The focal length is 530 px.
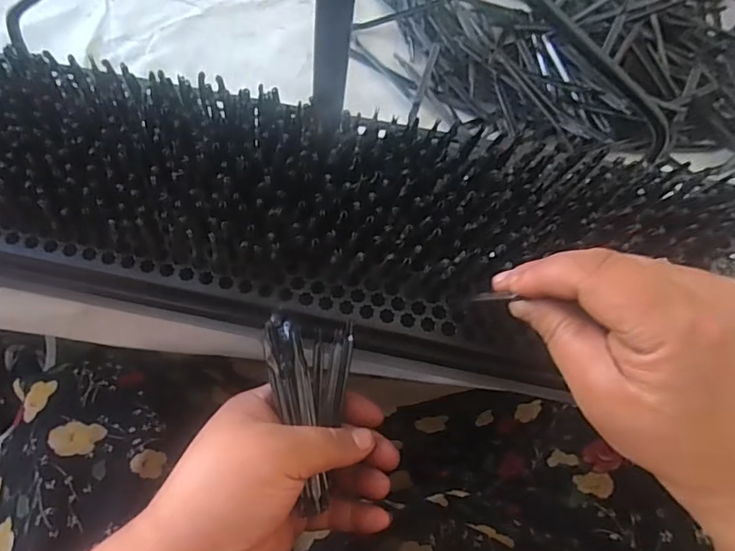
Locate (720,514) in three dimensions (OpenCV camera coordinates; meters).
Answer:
(0.146, 0.103, 0.232)

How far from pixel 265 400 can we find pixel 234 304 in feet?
0.199

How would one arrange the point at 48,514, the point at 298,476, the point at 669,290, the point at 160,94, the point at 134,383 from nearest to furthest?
the point at 669,290 < the point at 298,476 < the point at 160,94 < the point at 48,514 < the point at 134,383

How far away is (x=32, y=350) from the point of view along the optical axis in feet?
2.239

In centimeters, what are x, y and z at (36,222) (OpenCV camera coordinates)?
(-19.5, -3.0, 29.0)

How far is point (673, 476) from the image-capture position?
23.3 cm

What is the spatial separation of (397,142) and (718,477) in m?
0.220

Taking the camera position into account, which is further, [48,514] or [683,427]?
[48,514]

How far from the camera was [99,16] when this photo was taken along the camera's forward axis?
0.473m

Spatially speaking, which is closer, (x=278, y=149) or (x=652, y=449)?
(x=652, y=449)

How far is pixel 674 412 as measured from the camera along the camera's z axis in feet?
0.708

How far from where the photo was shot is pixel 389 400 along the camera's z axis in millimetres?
744

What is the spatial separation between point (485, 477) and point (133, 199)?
44.2 centimetres

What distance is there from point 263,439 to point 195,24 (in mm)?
402

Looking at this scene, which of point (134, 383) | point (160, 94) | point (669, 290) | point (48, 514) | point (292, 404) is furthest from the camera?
point (134, 383)

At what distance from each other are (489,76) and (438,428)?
42.1cm

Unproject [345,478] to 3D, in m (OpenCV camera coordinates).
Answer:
(-0.015, 0.116, 0.287)

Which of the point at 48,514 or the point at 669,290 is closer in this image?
the point at 669,290

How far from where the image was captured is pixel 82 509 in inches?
13.72

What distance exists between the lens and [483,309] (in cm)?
31.2

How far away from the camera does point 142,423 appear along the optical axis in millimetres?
400

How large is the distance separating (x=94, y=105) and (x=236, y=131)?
85 mm

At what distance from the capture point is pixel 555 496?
46.9 centimetres
